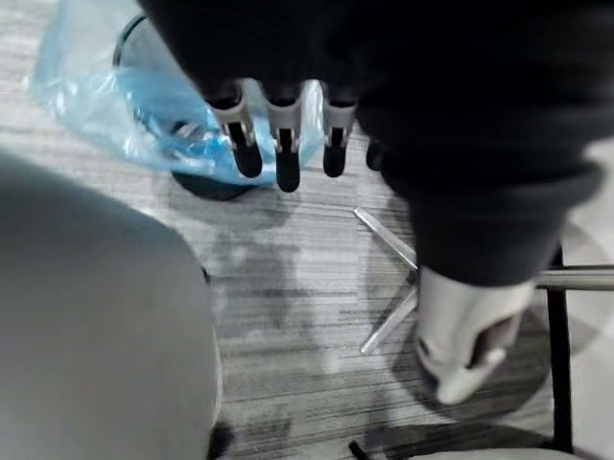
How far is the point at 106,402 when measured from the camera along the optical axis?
0.405ft

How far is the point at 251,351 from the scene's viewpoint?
0.540m

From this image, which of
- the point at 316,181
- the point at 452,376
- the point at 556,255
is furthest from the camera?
the point at 556,255

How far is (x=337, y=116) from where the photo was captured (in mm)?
134

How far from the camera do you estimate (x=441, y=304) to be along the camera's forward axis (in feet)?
0.209

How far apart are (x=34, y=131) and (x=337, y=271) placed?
1.902 feet

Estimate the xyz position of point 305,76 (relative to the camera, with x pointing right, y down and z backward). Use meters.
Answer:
(-0.002, -0.036, -0.066)

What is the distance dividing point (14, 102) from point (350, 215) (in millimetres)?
618

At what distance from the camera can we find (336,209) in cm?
63.9

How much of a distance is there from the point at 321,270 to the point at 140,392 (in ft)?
1.569

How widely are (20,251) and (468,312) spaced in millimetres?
152

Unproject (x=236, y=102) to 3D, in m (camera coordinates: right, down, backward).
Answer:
(-0.033, -0.056, -0.120)

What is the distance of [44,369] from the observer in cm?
10.3

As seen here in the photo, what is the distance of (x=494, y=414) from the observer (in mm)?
715

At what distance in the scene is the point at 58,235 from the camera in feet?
0.413

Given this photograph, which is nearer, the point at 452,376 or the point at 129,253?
the point at 452,376

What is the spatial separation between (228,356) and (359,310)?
28.0 cm

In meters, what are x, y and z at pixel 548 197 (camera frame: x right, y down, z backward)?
(0.035, -0.006, -0.044)

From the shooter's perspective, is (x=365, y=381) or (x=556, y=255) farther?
(x=556, y=255)

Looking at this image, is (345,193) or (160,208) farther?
(345,193)

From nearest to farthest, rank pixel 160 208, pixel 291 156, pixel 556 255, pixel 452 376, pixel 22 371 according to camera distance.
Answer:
pixel 452 376 → pixel 22 371 → pixel 291 156 → pixel 160 208 → pixel 556 255

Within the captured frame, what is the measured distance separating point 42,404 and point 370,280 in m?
0.593

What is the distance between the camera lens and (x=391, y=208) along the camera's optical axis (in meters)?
0.690
